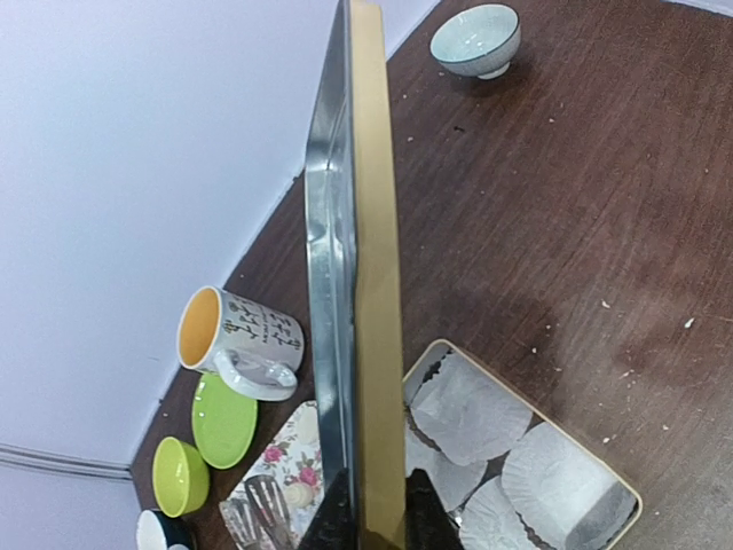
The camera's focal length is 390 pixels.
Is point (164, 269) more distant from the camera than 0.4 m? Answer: Yep
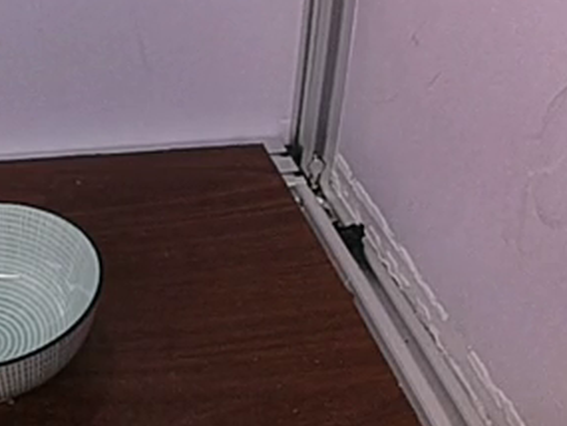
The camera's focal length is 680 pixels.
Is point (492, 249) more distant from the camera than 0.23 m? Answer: Yep
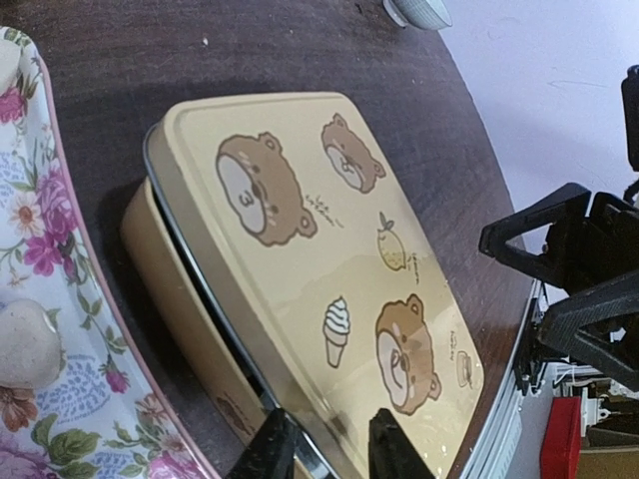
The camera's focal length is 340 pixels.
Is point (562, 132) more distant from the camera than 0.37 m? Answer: Yep
